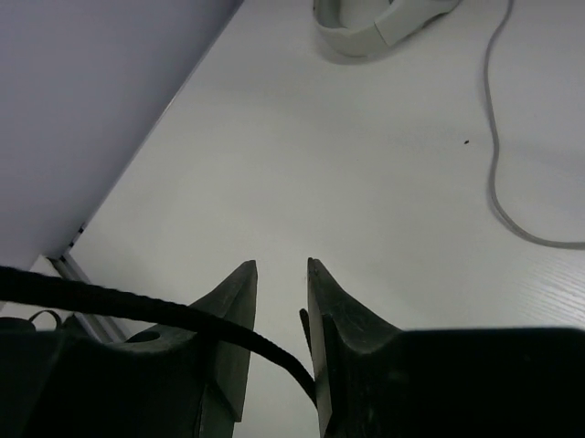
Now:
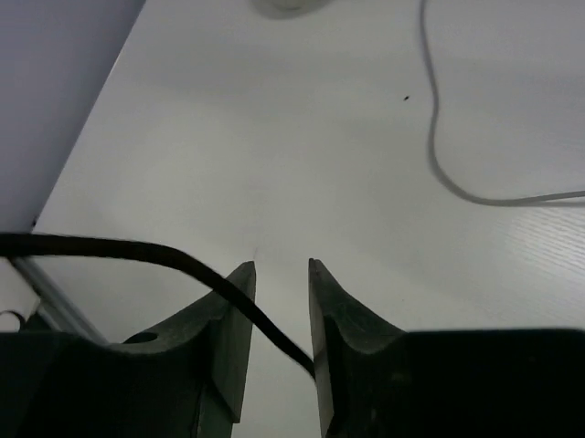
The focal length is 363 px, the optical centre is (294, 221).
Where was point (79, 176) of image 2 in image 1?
[133, 189]
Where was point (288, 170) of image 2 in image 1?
[345, 199]
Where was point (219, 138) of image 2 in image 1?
[278, 164]
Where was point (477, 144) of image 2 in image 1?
[538, 189]
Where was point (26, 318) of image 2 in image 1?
[63, 319]
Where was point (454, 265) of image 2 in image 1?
[513, 301]
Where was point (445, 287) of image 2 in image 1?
[503, 322]
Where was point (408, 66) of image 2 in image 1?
[469, 113]
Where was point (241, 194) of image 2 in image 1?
[296, 218]
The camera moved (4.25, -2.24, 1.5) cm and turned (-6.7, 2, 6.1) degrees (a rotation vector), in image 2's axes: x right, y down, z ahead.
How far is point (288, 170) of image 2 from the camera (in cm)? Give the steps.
Match in image 1: (345, 199)
Lens distortion: small
Corrected for the turn = (345, 199) rotated by (6.7, -2, -6.1) degrees = (328, 151)
Disparity in x = 328 - 288 = 40 px
Pixels from centre = 328 - 294 = 34 px
Depth = (focal length × move right - pixels from centre × move ahead) / disparity = (363 × 4.25 - 34 × 1.5) / 40 = (1542.75 - 51) / 40 = 1491.75 / 40 = 37.3 cm
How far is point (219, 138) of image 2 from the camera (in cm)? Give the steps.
Match in image 1: (278, 164)
Lens distortion: small
Corrected for the turn = (278, 164) rotated by (6.7, -2, -6.1) degrees = (256, 122)
Disparity in x = 256 - 219 = 37 px
Pixels from centre = 256 - 294 = -38 px
Depth = (focal length × move right - pixels from centre × move ahead) / disparity = (363 × 4.25 - (-38) × 1.5) / 37 = (1542.75 - (-57)) / 37 = 1599.75 / 37 = 43.2 cm
